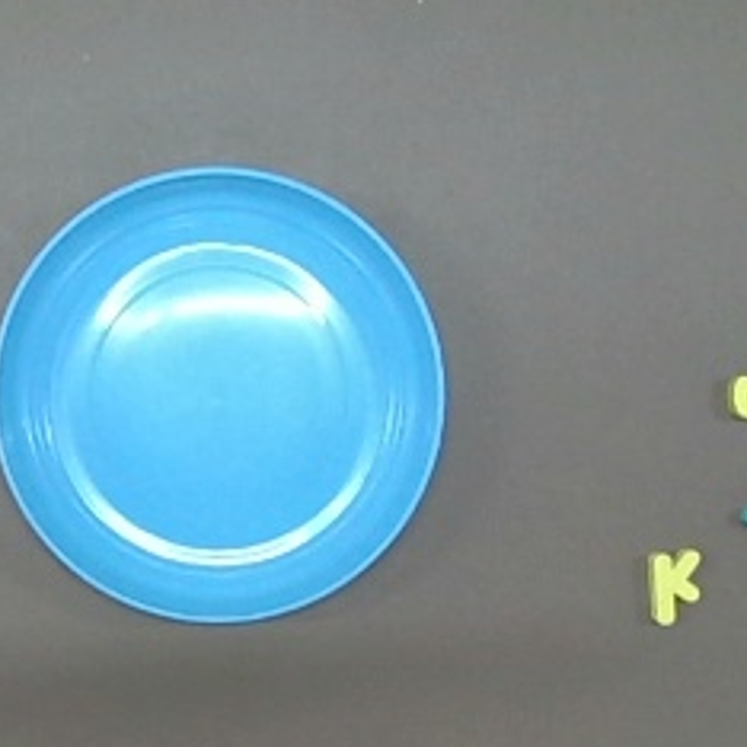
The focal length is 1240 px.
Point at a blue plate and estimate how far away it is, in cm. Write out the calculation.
Pixel: (215, 362)
Opposite edges: (217, 167), (217, 620)
Size in pixels = 620 - 167 = 453 px
Physical size: about 19.8 cm
Distance from the camera = focal length * physical size / size in pixels = 1240 * 19.8 / 453 = 54.2 cm
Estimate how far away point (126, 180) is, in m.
0.554
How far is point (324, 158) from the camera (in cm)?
55.3
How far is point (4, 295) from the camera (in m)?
0.559
